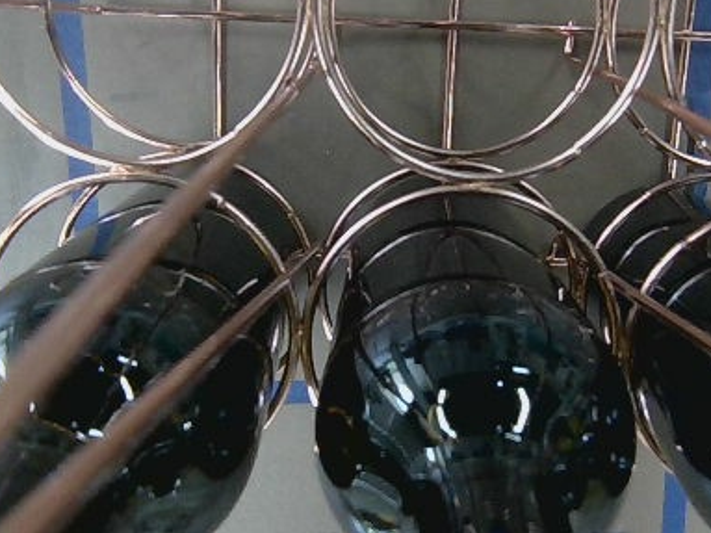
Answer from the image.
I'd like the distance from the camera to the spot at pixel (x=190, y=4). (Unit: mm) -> 323 mm.
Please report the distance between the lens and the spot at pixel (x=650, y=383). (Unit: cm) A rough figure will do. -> 22 cm.
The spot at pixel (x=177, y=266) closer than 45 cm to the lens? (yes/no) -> Yes.
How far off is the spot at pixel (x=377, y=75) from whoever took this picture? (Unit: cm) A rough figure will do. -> 33 cm.
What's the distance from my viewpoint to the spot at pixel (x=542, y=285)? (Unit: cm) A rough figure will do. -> 19 cm.
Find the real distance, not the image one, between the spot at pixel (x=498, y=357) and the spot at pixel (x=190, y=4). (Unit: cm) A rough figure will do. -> 21 cm.
